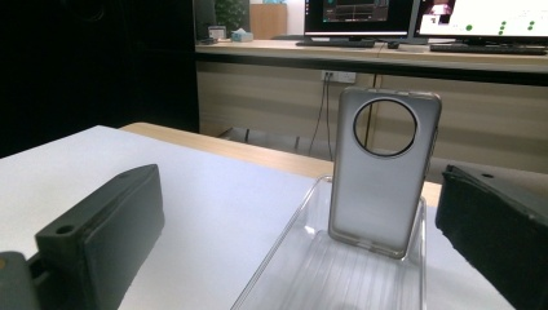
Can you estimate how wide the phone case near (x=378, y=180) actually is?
3.0 in
